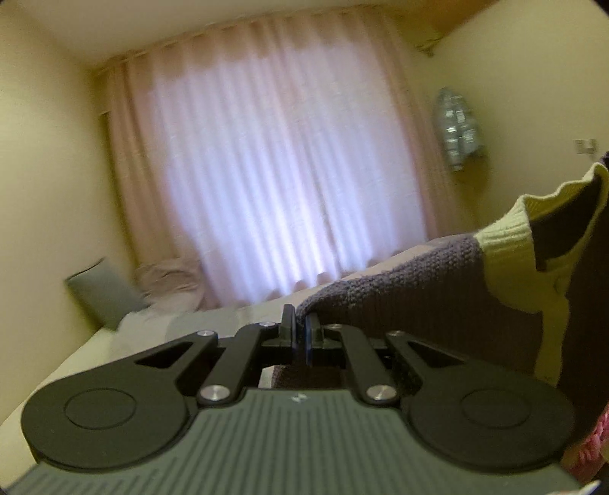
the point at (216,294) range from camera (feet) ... 6
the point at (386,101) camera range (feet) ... 7
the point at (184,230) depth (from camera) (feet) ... 6
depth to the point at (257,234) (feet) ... 6
